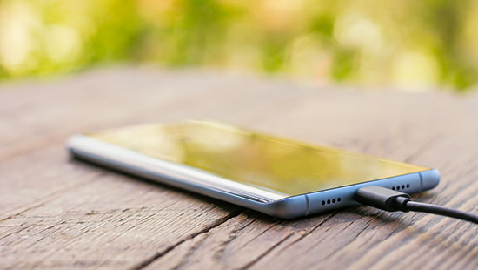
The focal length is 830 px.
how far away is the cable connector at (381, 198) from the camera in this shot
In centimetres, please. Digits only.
31.0
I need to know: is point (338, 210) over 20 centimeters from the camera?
yes
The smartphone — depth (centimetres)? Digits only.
35.0
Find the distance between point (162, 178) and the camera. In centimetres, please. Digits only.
35.4
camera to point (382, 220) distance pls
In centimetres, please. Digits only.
30.8
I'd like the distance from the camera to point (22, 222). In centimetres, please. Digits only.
32.2
